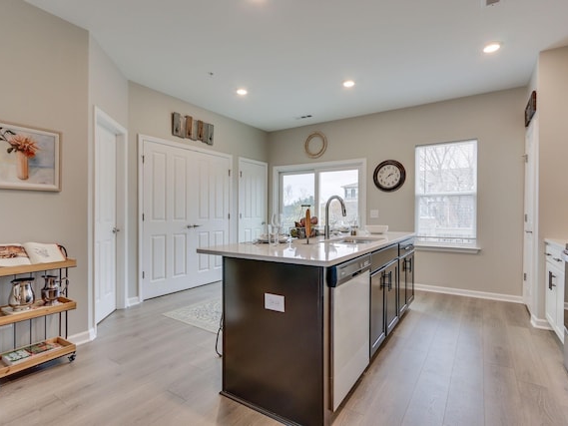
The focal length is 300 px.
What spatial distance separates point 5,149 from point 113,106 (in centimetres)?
130

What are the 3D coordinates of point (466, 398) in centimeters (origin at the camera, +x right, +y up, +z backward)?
(115, -117, -188)

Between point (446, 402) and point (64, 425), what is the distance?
2.21 m

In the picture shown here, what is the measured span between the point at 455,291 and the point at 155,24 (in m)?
4.78

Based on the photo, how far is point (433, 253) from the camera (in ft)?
14.5

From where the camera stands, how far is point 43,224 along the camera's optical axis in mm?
2509

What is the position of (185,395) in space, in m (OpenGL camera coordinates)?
(-0.63, -1.17, -1.96)

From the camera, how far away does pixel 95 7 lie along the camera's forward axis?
246 centimetres

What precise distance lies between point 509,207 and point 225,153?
4.27 metres

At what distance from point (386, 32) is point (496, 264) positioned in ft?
10.7

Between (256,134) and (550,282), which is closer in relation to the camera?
(550,282)

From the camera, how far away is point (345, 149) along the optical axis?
527 cm

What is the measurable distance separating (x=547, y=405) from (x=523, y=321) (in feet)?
5.54

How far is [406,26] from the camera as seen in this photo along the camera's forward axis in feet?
8.62

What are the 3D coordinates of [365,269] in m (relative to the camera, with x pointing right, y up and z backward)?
(0.56, -0.39, -2.06)

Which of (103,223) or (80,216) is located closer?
(80,216)

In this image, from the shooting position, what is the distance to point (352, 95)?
4.22 meters

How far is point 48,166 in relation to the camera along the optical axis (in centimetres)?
253

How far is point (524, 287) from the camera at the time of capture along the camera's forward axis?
12.3 feet

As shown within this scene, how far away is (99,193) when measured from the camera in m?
3.26

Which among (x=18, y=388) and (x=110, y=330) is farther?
(x=110, y=330)

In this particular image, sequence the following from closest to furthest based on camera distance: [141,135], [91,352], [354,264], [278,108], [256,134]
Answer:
[354,264]
[91,352]
[141,135]
[278,108]
[256,134]

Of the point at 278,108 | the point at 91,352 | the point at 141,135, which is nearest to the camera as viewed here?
the point at 91,352
